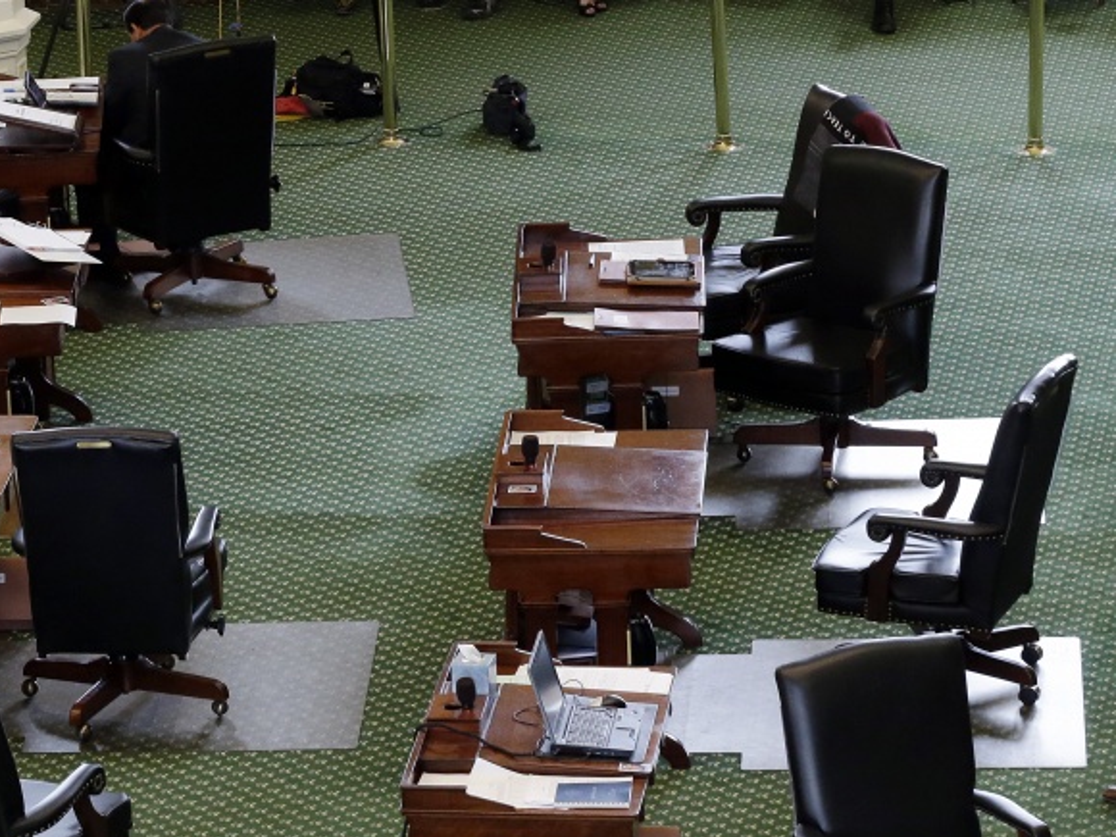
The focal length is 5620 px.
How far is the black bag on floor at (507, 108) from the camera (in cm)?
2670.3
